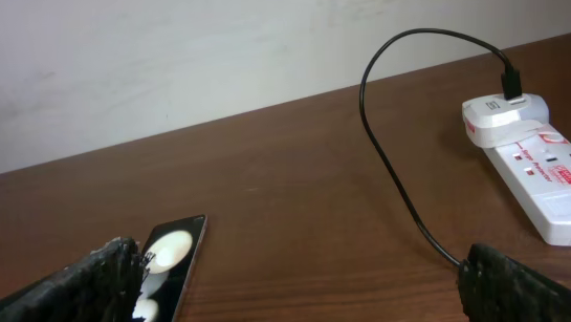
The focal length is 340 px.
Input: How far apart are the jaw tips and the phone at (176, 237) (mm)? Number only.
Output: 336
